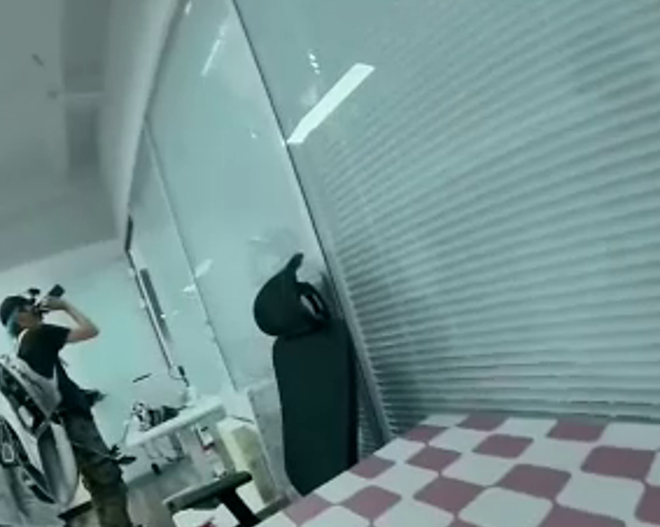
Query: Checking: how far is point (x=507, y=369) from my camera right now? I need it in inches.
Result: 23.2 in
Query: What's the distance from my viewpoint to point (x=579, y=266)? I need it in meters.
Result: 0.482 m
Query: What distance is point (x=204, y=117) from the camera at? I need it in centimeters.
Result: 134.5 cm
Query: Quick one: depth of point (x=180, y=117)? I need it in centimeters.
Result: 153.8 cm
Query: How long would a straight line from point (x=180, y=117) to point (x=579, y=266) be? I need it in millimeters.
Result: 1596 mm
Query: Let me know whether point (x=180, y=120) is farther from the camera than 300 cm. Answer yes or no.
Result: no
